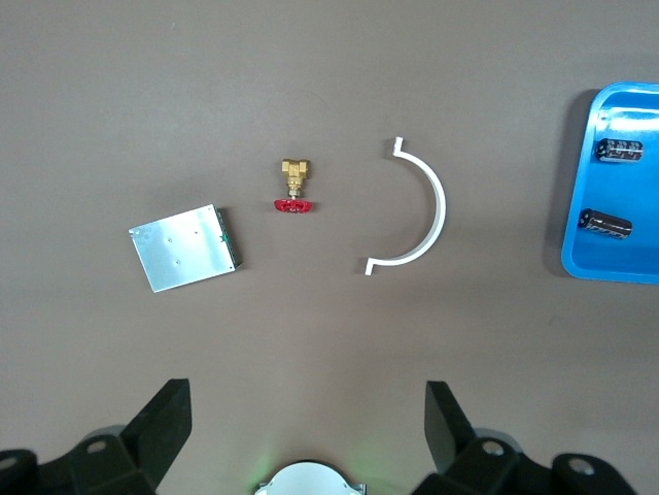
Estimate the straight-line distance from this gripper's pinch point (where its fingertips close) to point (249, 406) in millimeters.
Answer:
547

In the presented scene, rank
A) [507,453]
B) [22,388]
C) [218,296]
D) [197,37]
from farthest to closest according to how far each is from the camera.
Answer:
[22,388] → [218,296] → [197,37] → [507,453]

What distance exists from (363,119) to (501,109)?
0.628ft

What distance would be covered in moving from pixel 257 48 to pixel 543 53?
0.386m

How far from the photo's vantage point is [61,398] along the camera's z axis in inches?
26.24

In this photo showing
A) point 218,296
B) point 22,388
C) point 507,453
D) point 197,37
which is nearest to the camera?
point 507,453

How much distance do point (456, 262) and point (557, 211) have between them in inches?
6.34

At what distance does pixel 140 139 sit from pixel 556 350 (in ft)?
2.318

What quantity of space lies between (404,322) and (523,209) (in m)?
0.242

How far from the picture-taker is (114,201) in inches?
23.43

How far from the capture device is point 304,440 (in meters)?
0.670

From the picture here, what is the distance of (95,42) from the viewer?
1.801ft

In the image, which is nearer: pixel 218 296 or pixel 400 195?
pixel 400 195

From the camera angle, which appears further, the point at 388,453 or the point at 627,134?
the point at 388,453

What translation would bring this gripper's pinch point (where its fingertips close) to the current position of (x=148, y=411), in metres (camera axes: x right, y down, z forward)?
(-0.047, -0.012, -0.040)

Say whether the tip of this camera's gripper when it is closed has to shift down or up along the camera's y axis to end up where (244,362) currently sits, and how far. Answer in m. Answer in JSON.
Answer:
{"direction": "down", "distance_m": 0.116}

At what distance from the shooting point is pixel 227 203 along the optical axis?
0.590 metres

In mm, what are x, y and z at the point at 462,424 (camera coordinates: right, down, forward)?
(39, 51, 118)

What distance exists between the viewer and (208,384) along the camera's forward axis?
0.653 m

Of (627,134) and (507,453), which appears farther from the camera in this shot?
(627,134)

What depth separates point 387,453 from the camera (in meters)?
0.670

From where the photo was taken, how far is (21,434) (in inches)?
26.87

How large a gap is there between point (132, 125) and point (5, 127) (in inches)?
7.37

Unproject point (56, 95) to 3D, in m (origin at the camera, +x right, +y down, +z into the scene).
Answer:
(-0.396, -0.224, 0.565)

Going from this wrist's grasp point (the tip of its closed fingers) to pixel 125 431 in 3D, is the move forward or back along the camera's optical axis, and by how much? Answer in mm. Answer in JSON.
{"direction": "back", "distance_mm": 49}

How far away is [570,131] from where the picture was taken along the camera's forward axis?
55.3 cm

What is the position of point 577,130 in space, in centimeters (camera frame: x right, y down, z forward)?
(34.1, -16.9, 55.2)
